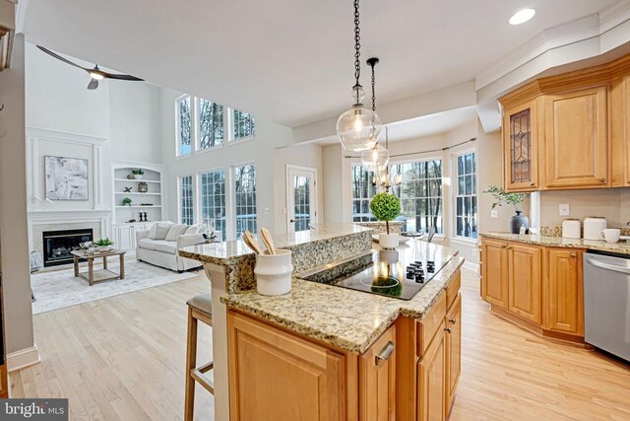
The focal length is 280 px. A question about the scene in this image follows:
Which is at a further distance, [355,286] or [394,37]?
[394,37]

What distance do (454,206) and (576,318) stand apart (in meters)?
3.29

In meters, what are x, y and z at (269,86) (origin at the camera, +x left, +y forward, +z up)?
(0.55, 3.36, 1.49)

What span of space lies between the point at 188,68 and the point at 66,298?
3543 millimetres

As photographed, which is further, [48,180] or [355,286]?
[48,180]

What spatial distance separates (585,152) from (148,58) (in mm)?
4118

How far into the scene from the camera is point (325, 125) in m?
4.55

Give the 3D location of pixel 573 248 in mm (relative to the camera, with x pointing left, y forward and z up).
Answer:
(-2165, 2344, -322)

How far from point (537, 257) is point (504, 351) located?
2.90 feet

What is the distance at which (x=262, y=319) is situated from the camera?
0.98 m

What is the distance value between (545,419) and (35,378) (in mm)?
3413

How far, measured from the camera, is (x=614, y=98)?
2375mm

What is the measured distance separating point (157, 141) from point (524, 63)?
880 cm

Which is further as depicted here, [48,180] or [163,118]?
[163,118]

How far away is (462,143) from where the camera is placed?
16.2 feet

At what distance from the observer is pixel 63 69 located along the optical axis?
19.7 feet

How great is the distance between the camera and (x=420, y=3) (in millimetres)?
1986

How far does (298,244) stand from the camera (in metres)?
1.42

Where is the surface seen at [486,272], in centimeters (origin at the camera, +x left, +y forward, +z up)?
(-192, 313, -69)

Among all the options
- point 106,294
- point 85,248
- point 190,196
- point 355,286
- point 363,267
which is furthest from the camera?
point 190,196

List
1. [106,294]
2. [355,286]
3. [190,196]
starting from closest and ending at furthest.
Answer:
[355,286] → [106,294] → [190,196]

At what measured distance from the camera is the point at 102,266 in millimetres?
5824

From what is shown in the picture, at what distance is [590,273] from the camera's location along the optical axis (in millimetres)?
2232
